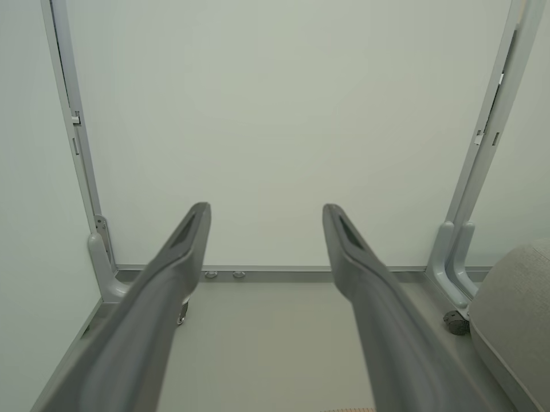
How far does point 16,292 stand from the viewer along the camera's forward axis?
387 millimetres

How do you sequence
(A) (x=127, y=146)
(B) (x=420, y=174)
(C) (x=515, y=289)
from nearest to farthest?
(C) (x=515, y=289) < (A) (x=127, y=146) < (B) (x=420, y=174)

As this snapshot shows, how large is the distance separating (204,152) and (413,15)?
528 mm

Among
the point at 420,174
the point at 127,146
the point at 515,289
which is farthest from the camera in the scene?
the point at 420,174

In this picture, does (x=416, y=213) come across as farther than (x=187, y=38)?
Yes

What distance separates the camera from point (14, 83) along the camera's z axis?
35.5cm

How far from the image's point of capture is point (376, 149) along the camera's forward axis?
27.21 inches

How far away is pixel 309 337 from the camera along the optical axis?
0.694m

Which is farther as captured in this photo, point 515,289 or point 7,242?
point 515,289

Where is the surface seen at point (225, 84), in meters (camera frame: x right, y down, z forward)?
(-0.105, -0.260, 0.587)

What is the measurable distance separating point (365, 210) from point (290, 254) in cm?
23.7

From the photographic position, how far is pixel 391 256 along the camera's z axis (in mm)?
841

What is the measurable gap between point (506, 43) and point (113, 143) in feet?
2.981

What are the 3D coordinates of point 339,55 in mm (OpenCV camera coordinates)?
(136, -319, 589)

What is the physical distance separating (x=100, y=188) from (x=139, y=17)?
0.389 m

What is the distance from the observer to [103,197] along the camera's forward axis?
26.13 inches

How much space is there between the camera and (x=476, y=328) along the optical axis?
61.9cm

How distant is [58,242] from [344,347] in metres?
0.645

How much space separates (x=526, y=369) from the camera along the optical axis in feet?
1.620

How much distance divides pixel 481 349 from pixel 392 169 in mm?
435

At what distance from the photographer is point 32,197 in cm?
40.9

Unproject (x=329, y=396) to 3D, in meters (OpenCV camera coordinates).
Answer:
(0.110, 0.383, 0.573)

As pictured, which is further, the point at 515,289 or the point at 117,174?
the point at 117,174
